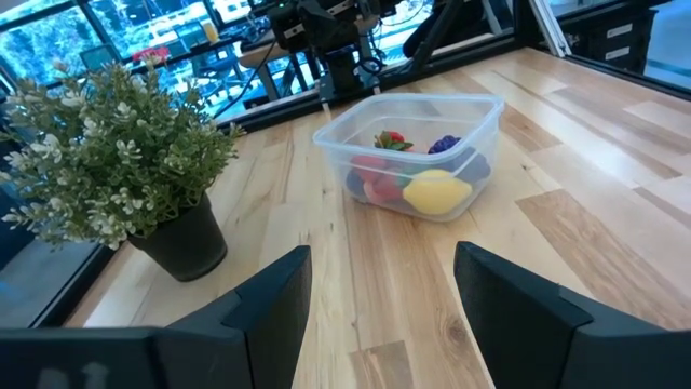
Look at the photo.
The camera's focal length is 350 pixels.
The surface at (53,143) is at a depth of 252 millimeters.
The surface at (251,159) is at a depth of 608 millimeters.
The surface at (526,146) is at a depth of 401 millimeters.
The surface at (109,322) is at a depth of 355 millimeters.
